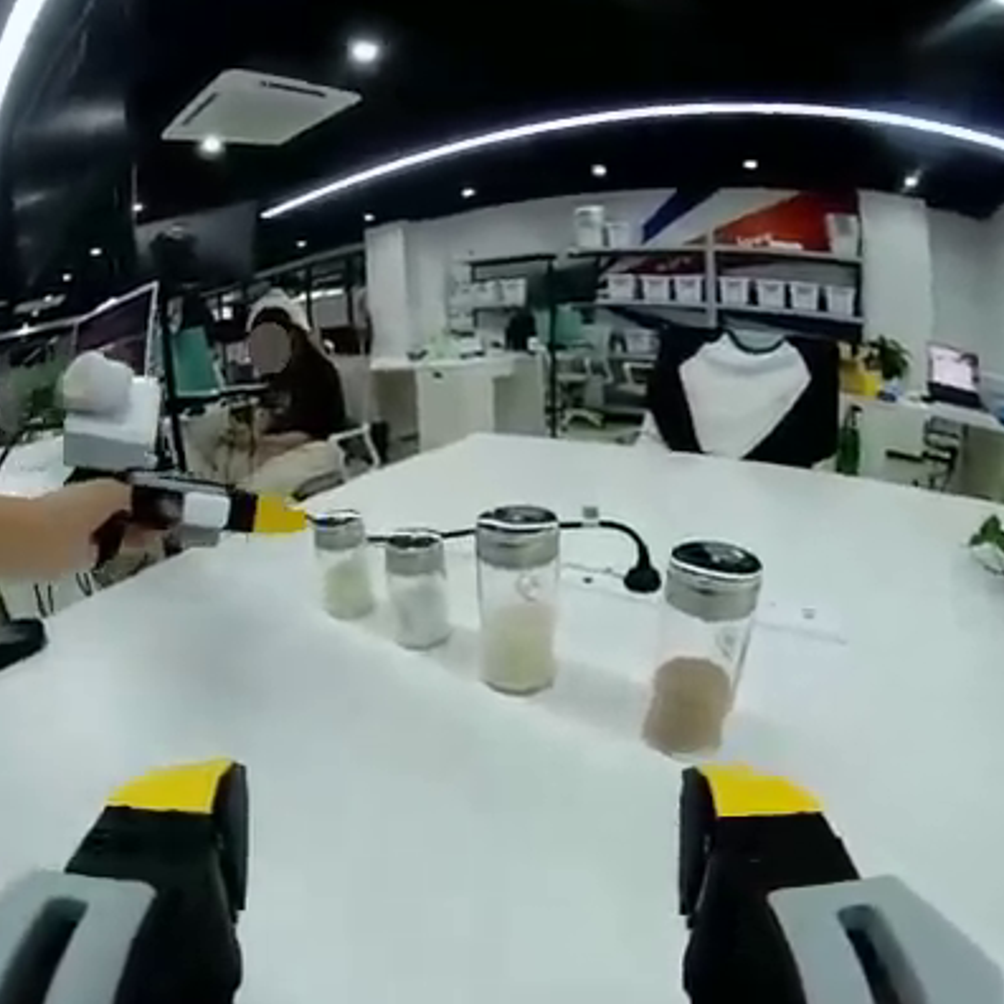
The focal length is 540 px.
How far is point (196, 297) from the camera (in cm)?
169.3
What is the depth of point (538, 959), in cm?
17.8
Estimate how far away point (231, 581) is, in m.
0.563
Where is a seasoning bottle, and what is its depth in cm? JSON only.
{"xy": [515, 538], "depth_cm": 32.7}
